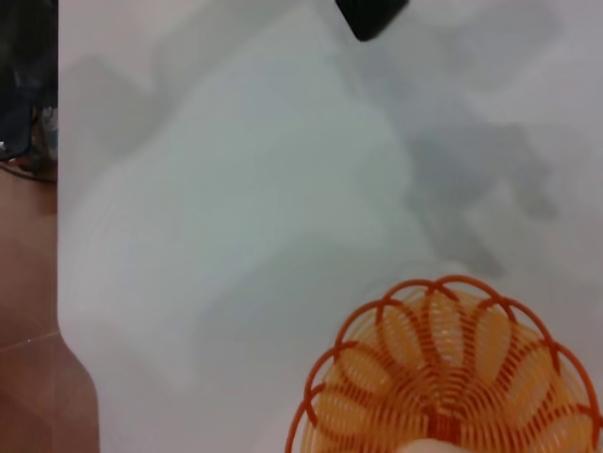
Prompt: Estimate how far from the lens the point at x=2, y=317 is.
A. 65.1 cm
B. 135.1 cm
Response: B

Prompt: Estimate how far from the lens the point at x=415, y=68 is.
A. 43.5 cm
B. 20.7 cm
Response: A

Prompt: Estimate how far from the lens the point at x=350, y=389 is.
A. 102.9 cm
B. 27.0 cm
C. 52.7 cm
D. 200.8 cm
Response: B

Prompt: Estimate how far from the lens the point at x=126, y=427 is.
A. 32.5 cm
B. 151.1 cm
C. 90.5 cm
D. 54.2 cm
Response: A

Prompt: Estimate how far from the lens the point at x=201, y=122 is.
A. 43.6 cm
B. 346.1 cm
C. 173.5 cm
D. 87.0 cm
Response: A

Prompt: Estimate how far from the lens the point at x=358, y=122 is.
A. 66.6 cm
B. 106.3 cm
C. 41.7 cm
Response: C

